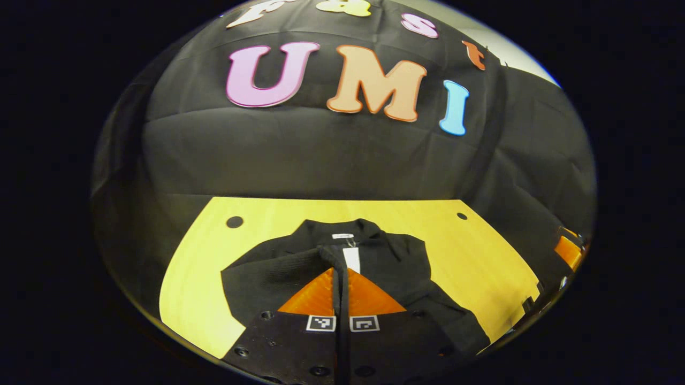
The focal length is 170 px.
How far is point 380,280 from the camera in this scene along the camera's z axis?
290mm

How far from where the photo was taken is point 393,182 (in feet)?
2.138

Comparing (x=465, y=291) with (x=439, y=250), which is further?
(x=439, y=250)

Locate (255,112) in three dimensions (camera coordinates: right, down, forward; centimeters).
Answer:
(-27.5, -29.6, 42.2)

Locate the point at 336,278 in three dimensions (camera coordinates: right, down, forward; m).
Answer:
(-0.005, 0.074, 0.118)

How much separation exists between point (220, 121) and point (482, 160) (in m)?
1.168

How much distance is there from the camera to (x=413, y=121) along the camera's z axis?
20.58 inches

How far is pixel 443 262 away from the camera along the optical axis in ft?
1.167

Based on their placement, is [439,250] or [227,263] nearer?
[227,263]

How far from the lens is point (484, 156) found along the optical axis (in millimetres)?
639

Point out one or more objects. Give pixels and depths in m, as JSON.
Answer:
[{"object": "white label", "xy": [342, 235], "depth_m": 0.423}, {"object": "yellow table", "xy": [471, 251], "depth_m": 0.386}, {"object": "black garment", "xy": [374, 267], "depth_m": 0.325}]

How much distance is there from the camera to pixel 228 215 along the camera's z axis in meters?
0.418

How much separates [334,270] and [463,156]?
0.796 metres

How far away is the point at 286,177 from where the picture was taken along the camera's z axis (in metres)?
0.557

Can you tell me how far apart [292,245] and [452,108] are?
791 mm

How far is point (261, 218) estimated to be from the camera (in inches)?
17.19

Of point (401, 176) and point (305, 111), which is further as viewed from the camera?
point (401, 176)

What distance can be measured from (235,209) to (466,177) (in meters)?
0.998
